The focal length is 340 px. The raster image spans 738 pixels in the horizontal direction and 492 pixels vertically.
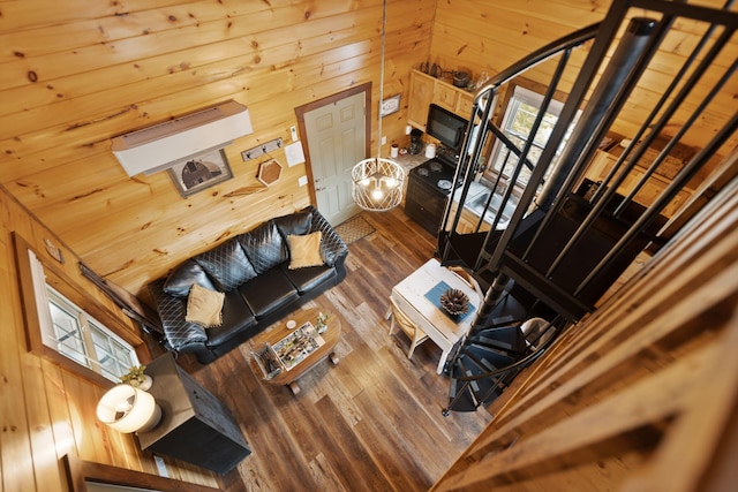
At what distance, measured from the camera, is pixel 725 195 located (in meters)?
0.95

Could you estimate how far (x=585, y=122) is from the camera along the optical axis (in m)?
1.28

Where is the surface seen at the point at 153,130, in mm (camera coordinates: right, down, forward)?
(-1861, -998, 2949)

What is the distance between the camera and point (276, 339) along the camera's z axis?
3.75 metres

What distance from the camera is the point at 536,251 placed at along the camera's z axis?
166cm

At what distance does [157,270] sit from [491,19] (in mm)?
4533

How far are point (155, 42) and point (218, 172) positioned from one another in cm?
128

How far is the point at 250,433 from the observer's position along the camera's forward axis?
3.47 metres

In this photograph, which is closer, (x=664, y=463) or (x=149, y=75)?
(x=664, y=463)

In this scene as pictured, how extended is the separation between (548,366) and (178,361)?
159 inches

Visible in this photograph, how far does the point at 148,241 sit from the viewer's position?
3600 millimetres

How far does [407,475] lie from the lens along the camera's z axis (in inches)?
126

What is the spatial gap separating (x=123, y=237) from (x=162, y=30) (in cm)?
195

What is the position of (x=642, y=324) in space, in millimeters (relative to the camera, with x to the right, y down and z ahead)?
(508, 145, 632)

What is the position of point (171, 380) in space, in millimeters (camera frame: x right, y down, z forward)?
(-1454, 992, 2506)

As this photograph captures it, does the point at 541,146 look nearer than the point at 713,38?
No

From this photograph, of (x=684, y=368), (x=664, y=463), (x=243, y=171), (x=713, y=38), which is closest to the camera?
(x=664, y=463)

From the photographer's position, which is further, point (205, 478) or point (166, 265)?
point (166, 265)

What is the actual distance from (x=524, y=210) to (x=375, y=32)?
340 cm

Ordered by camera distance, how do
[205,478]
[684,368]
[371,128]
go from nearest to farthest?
[684,368]
[205,478]
[371,128]

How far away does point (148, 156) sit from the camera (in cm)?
288

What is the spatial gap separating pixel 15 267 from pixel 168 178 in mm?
1526

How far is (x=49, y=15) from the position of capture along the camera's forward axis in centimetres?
226
